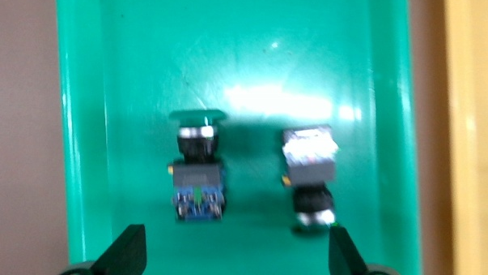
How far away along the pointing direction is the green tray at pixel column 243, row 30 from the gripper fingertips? 9.8 centimetres.
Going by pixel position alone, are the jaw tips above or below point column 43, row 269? Above.
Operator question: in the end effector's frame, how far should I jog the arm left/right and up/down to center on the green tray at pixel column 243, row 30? Left 0.2 centimetres and up 12.0 centimetres.
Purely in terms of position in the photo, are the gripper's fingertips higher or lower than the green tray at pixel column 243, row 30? Lower.
